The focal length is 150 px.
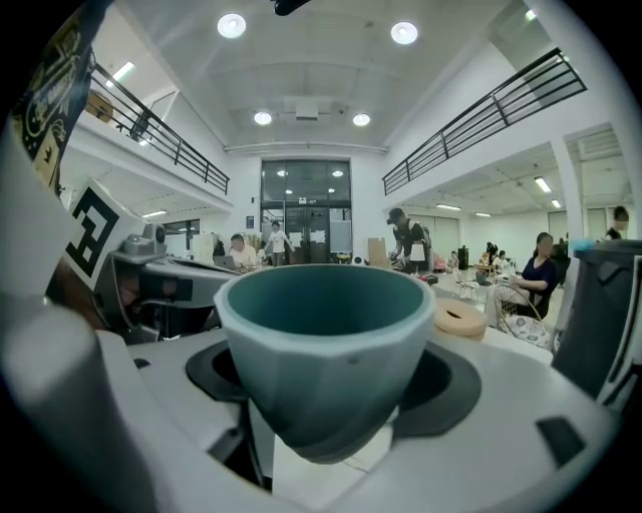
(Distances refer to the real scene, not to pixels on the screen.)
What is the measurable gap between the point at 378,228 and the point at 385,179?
1991 mm

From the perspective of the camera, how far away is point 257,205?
522.9 cm

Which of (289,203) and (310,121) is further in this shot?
(289,203)

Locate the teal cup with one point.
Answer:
[327,350]

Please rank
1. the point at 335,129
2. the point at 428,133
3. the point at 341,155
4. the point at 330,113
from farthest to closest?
the point at 341,155 → the point at 335,129 → the point at 330,113 → the point at 428,133

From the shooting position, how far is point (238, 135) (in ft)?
14.501

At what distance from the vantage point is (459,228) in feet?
17.843

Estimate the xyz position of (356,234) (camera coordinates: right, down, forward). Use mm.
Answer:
(1168, -723, 5608)

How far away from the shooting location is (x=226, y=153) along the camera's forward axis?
185.91 inches

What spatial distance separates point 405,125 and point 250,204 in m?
6.092

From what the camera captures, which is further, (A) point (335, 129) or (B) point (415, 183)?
(A) point (335, 129)

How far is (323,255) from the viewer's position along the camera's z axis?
590.9cm

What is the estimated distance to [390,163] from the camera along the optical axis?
5.029 m

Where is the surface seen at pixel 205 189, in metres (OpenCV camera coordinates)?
(-3.593, -1.926, 3.647)

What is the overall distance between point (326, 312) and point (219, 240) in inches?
240.77

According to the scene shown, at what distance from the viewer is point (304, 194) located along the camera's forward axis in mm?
5695

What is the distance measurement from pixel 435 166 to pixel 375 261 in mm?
3576

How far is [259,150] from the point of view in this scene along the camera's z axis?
4.906m
